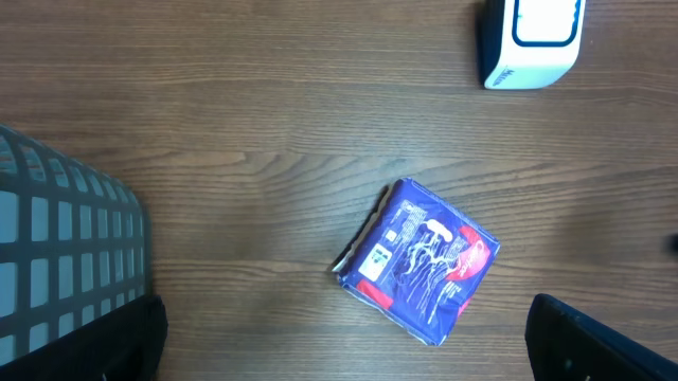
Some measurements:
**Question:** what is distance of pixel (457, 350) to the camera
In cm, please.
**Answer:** 39.2 centimetres

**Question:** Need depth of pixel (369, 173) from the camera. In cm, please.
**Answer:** 40.8 centimetres

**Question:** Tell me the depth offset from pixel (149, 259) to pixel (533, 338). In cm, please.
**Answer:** -29.3 centimetres

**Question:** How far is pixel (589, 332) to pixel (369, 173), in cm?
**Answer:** 34.4 centimetres

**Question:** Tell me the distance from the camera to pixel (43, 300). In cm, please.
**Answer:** 19.6 centimetres

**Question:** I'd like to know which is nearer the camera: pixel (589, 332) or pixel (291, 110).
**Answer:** pixel (589, 332)

